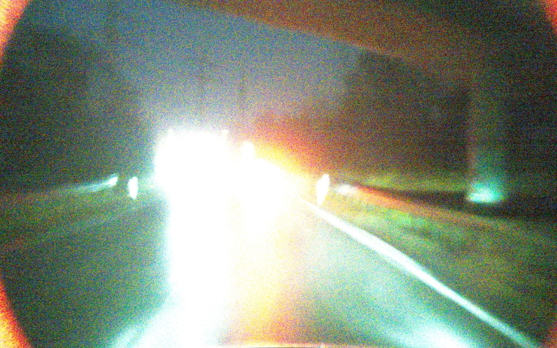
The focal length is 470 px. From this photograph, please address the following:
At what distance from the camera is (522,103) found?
75.6 ft

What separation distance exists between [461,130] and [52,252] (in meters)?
20.5

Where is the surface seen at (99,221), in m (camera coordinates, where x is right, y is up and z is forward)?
(-5.57, -1.47, 14.22)

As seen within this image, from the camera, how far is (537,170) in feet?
66.2

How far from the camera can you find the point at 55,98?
24.7m

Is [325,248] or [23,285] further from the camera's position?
[325,248]

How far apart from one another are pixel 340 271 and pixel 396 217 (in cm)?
998

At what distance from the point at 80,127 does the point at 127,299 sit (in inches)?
1034

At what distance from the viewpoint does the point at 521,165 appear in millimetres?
20955

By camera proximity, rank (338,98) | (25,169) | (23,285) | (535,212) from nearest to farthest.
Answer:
1. (23,285)
2. (535,212)
3. (25,169)
4. (338,98)

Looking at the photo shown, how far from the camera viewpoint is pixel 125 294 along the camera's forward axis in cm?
584

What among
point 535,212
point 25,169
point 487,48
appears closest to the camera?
point 487,48

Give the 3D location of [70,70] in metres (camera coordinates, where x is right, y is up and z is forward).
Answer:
(-11.05, 4.97, 24.31)

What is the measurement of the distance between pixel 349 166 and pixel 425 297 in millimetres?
34852

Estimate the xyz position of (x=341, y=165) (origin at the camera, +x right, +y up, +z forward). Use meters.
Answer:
(5.27, 0.52, 41.99)

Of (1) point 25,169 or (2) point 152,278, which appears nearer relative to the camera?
(2) point 152,278

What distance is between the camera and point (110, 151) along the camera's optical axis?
107 feet

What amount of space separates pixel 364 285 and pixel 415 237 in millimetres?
5745

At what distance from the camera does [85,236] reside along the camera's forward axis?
36.6ft

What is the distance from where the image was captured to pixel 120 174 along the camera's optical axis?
34.8 metres

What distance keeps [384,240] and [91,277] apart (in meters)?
6.02

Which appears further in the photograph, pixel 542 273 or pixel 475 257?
pixel 475 257

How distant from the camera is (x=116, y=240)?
33.8ft
